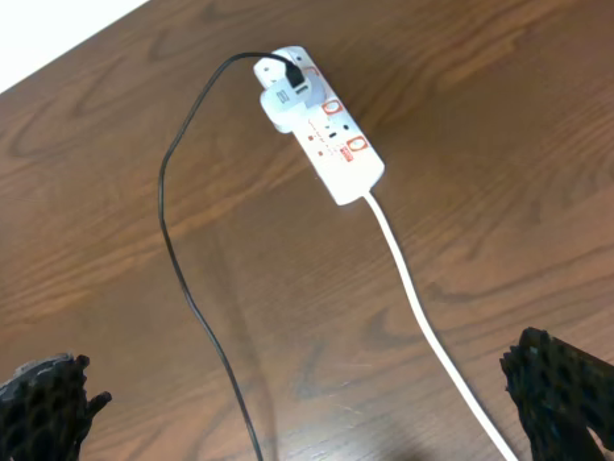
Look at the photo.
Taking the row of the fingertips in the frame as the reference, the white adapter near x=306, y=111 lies above it.
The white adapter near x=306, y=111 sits 411 millimeters from the gripper's fingertips.
